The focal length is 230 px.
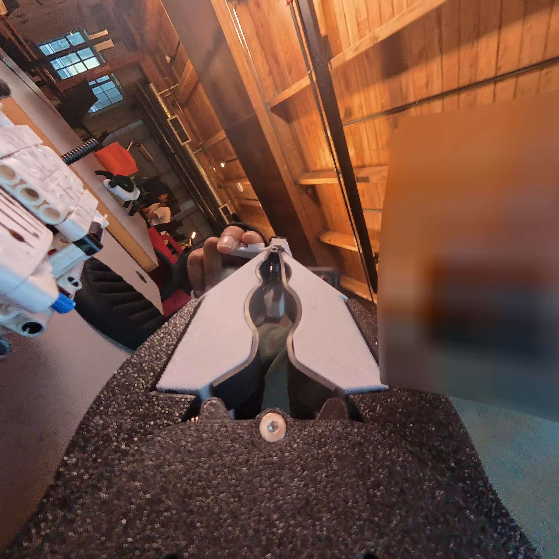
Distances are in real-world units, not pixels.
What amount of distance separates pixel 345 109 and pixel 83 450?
3.78m

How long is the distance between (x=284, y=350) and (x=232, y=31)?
450.1 cm

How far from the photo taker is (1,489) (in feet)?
0.30

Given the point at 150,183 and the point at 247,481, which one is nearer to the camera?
the point at 247,481

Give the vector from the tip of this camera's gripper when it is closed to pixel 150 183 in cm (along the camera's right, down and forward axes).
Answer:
(-255.9, -188.5, 450.6)

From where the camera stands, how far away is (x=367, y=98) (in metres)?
2.68

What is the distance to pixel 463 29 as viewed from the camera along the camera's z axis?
1.81 metres

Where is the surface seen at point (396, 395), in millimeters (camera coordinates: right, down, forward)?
(31, 31, 63)

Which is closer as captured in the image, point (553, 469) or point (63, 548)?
point (63, 548)

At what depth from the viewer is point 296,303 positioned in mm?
96

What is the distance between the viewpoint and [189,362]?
0.07 m

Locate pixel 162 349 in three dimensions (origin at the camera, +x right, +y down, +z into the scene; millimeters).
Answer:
(-37, 22, 75)

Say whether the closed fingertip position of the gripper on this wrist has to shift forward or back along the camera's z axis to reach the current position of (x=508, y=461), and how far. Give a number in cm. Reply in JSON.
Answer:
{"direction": "forward", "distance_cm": 1.8}

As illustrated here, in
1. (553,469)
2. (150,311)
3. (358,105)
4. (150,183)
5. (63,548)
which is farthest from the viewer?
(150,183)

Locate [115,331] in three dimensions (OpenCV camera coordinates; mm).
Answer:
(-168, 53, 239)

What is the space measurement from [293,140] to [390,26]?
2.31 metres

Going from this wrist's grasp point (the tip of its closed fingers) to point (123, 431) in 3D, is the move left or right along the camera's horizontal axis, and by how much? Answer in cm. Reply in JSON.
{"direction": "left", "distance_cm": 3.7}

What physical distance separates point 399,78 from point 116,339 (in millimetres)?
3226

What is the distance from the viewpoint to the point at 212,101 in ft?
11.96

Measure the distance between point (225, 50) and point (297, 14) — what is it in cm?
140.6

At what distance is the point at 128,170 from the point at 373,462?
10.986ft

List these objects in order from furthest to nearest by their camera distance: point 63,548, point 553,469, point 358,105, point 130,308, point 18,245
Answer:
point 358,105
point 130,308
point 553,469
point 18,245
point 63,548

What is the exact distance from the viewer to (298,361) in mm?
71

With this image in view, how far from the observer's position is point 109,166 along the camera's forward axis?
8.229ft

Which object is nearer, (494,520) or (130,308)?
(494,520)

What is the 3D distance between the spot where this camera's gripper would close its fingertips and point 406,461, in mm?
120

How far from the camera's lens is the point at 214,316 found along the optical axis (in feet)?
0.29
